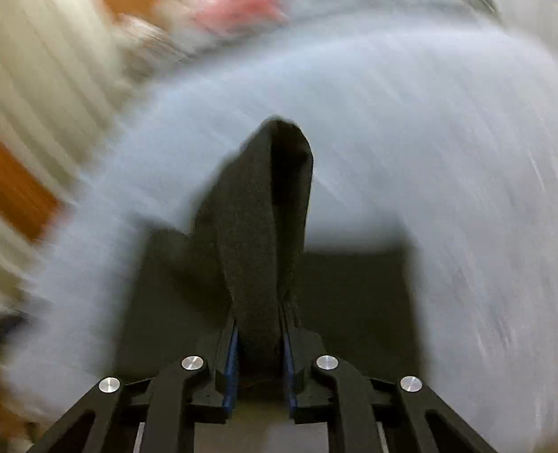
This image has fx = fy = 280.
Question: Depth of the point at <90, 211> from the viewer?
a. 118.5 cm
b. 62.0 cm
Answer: b

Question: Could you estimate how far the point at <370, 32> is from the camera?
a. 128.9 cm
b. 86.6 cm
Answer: b

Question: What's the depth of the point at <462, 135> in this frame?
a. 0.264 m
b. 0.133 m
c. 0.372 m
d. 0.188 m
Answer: c

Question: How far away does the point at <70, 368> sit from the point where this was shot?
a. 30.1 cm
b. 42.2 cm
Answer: a

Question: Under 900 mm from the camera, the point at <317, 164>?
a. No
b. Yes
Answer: b

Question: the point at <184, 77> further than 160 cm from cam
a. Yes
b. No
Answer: b

